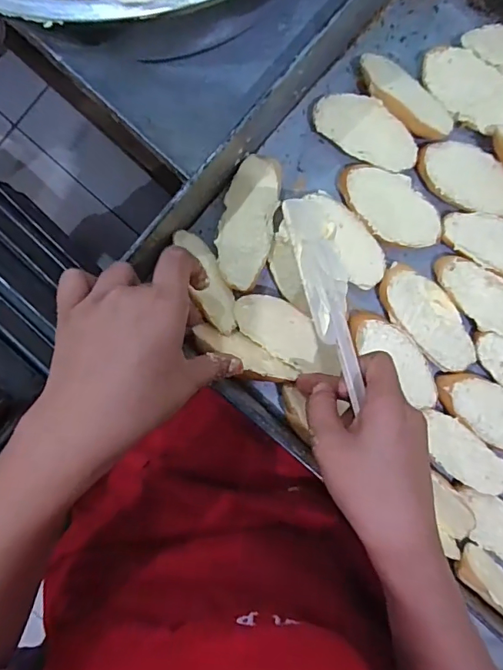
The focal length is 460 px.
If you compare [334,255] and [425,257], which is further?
[425,257]

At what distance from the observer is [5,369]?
365mm

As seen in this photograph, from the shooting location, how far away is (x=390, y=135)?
362 millimetres

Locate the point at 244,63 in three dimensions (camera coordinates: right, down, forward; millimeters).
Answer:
(-5, -220, 376)

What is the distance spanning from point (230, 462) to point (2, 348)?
0.705 feet

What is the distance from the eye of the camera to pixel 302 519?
0.372 meters

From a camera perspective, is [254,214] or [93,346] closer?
[93,346]

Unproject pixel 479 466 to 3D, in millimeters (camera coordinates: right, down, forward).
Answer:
(184, 107, 375)

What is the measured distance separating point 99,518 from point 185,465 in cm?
10.2

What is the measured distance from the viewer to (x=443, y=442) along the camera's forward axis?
0.375 meters

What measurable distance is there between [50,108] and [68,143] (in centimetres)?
7.8

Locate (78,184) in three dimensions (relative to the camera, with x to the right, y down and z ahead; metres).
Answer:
(-0.371, -0.323, 0.992)

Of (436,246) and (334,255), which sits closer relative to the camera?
(334,255)

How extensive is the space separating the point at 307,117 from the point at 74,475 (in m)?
0.314

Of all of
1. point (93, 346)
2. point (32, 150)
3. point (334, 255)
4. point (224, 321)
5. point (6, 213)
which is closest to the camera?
point (93, 346)

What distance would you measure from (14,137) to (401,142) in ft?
3.093

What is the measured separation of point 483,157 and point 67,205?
871mm

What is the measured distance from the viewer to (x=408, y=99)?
35.3cm

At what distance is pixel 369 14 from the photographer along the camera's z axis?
360 mm

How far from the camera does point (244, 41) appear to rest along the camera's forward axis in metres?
0.377

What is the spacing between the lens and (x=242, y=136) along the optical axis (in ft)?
1.083

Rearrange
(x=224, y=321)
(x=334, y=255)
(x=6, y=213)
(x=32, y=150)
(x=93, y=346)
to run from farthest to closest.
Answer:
(x=32, y=150) → (x=6, y=213) → (x=224, y=321) → (x=334, y=255) → (x=93, y=346)

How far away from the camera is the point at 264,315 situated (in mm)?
362
